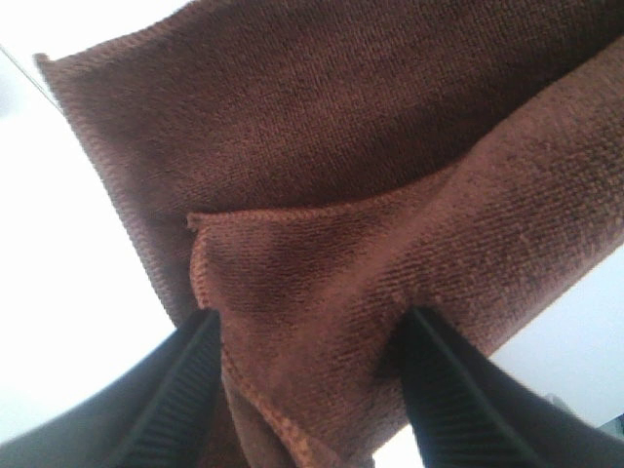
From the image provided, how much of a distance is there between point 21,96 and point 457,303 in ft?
1.750

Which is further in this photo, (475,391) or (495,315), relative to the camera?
(495,315)

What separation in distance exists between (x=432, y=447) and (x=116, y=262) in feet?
1.345

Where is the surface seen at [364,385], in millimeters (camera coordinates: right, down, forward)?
(13, 41, 118)

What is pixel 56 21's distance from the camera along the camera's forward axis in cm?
62.4

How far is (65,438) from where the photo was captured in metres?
0.066

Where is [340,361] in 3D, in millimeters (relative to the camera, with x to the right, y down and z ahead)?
(7, 35, 119)

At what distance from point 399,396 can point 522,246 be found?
0.047 metres

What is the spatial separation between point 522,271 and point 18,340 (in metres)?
0.341

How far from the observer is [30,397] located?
12.48 inches

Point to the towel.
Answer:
(341,186)

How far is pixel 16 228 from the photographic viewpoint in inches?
15.48

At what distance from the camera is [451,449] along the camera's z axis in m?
0.089

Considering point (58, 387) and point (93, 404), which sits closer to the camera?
point (93, 404)

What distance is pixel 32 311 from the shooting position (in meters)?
0.358

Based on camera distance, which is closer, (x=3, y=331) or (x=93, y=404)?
(x=93, y=404)

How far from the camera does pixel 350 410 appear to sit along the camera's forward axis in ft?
0.385

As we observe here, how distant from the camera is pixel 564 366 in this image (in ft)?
2.168
